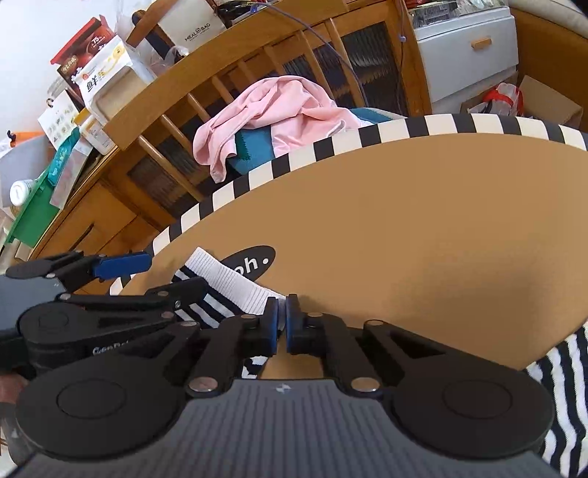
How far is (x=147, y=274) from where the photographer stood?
26.3cm

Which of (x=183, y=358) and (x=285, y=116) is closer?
(x=183, y=358)

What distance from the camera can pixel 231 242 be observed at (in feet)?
0.745

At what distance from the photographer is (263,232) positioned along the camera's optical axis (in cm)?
21.6

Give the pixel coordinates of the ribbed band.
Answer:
[239,287]

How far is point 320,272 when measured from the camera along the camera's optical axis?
0.171 meters

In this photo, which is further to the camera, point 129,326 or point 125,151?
point 125,151

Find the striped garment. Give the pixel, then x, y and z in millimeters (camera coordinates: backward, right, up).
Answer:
(206, 309), at (-191, -56, -53)

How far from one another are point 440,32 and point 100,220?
0.994m

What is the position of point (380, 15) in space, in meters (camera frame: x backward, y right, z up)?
(-0.419, 0.204, 0.467)

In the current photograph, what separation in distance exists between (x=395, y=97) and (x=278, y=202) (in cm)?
57.3

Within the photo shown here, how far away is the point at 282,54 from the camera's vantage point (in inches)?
16.04

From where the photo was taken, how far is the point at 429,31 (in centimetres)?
47.4

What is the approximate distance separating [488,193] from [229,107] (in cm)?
37.4

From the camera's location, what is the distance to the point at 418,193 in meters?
0.167

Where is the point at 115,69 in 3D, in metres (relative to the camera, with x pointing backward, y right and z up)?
(-0.383, -0.321, 0.319)

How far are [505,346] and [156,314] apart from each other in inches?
7.00

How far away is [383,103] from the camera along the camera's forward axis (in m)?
0.618

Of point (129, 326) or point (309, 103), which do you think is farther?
point (309, 103)
